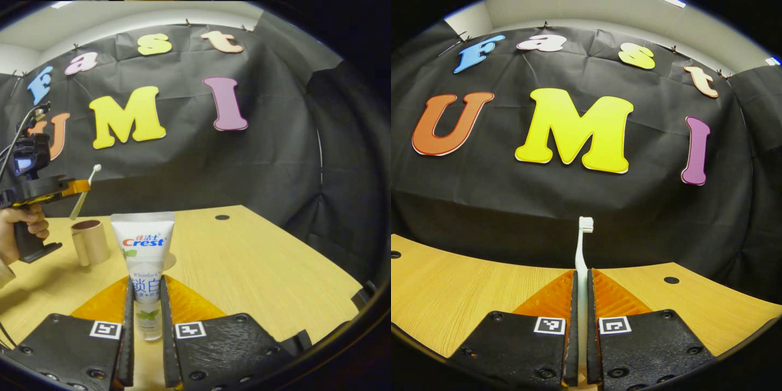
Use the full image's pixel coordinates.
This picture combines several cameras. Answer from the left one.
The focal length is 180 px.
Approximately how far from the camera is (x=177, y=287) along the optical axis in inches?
4.55

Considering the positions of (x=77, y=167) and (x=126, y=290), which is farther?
(x=77, y=167)

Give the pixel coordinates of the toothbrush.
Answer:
(78,206)

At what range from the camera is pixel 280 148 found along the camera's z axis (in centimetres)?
66.2

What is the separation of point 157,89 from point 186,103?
6.51 inches

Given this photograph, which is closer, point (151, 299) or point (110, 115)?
point (151, 299)

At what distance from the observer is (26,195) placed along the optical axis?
12.6 centimetres

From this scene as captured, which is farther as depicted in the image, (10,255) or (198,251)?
(198,251)

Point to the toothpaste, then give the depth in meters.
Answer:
(142, 255), 0.114 meters

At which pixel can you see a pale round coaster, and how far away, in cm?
(170, 262), 32.3 cm

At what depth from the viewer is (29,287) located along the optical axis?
0.538 ft

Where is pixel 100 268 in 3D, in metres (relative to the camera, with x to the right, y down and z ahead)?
(-0.179, 0.169, 0.281)

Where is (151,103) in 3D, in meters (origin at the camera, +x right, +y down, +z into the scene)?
(-0.166, -0.465, 0.664)

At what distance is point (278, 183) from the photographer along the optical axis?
2.269ft

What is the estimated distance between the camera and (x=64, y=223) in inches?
22.31

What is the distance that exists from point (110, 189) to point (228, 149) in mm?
538

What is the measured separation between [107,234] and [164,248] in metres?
0.434

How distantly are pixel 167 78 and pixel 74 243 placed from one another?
0.840m

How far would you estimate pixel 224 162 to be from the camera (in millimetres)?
699

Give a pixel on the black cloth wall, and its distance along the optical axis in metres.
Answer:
[268, 163], 0.683 metres

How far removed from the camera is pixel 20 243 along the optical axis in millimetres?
138
